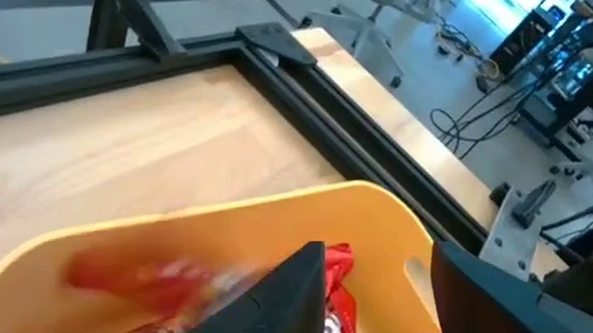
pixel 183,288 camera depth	198 millimetres.
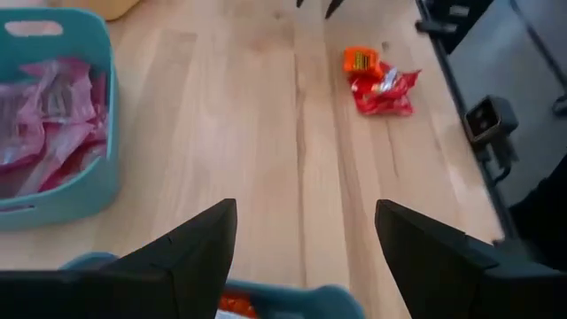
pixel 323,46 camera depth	438 millimetres.
